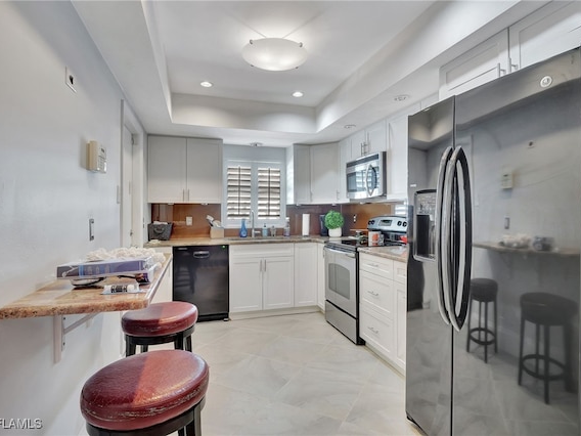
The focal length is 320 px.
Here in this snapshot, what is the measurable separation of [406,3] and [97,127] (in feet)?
6.63

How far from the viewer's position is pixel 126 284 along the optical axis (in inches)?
43.2

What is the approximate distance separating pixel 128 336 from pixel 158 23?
1967 mm

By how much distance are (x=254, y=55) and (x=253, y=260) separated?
92.3 inches

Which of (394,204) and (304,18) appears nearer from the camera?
(304,18)

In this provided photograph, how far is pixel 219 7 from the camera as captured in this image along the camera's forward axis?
2019 mm

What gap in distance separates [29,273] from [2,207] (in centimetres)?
29

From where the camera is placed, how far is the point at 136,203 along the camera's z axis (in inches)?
135

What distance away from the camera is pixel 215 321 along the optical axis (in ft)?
12.3

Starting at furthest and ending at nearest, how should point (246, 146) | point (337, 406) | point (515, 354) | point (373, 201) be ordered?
point (246, 146)
point (373, 201)
point (337, 406)
point (515, 354)

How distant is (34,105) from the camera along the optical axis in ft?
3.92

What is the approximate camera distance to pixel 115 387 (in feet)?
3.38

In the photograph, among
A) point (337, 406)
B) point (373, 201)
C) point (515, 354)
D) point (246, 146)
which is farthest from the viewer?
point (246, 146)

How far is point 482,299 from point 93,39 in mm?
2365

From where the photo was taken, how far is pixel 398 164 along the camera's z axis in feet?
9.58

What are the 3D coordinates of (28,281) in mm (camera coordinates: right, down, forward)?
(-939, 229, 1163)

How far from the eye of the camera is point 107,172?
7.13 feet

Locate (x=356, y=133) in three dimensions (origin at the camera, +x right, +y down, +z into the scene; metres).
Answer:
(0.78, -0.99, 3.70)

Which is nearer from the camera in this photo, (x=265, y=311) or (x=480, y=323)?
(x=480, y=323)

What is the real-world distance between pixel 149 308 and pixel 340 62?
2398 millimetres

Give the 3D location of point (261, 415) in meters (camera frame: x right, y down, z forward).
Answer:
(-0.18, 1.25, 2.02)

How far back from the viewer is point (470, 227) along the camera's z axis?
54.1 inches
